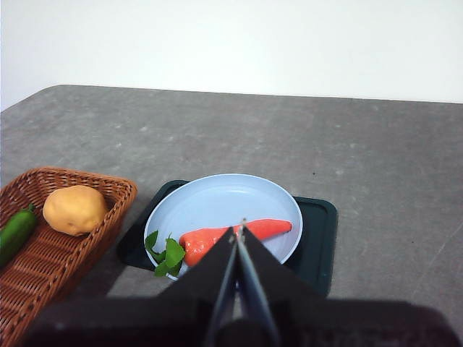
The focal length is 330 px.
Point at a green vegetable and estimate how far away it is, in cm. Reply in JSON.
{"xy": [17, 231], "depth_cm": 41.5}
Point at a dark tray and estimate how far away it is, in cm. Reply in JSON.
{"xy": [311, 260], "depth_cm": 38.6}
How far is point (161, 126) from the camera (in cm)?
69.8
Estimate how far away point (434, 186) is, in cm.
47.4
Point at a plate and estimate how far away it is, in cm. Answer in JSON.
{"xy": [218, 200], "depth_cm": 47.3}
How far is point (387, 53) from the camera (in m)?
0.652
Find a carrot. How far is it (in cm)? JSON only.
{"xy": [197, 242], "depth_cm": 36.9}
